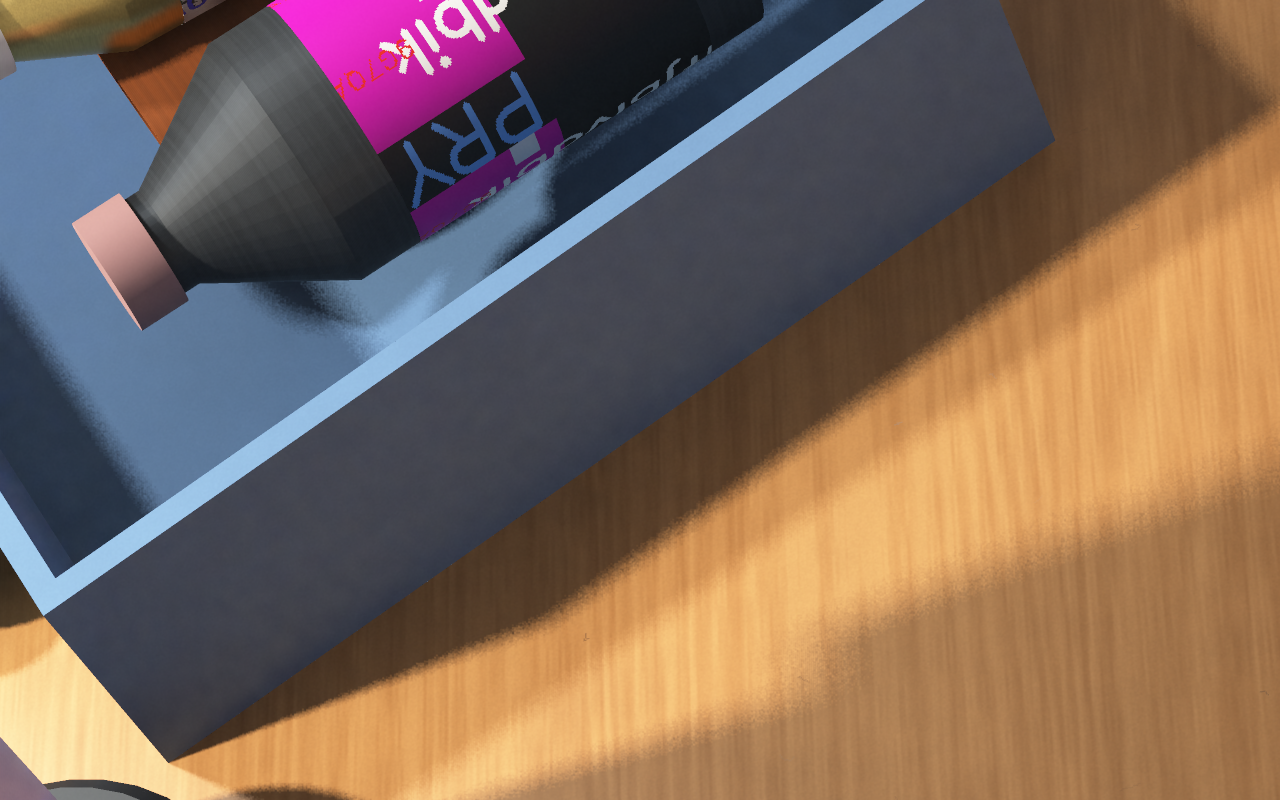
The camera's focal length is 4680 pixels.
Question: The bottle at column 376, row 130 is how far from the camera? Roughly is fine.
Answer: About 107cm.

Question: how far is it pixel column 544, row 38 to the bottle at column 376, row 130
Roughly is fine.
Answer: About 4cm.

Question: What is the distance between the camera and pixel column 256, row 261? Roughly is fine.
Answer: About 109cm.

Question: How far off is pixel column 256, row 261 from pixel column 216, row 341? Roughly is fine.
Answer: About 9cm.

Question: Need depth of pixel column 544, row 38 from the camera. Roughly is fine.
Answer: About 108cm.

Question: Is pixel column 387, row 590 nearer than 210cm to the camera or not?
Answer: Yes.

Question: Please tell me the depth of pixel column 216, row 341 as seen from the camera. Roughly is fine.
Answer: About 117cm.

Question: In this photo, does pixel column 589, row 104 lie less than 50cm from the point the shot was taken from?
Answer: No.

